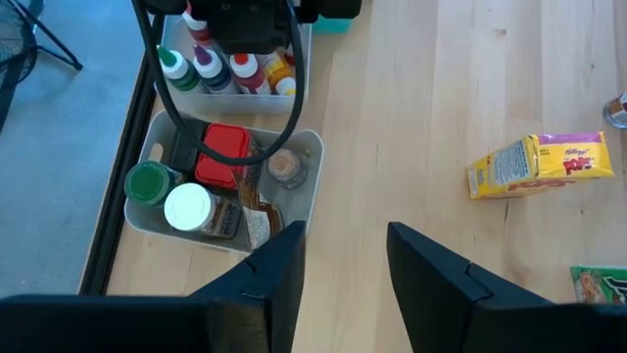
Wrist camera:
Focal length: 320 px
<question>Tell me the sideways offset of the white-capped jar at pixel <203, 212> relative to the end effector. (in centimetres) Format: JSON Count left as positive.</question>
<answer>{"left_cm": 11.5}</answer>
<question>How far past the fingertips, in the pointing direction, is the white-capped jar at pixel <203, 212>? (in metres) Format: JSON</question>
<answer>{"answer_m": 0.167}</answer>
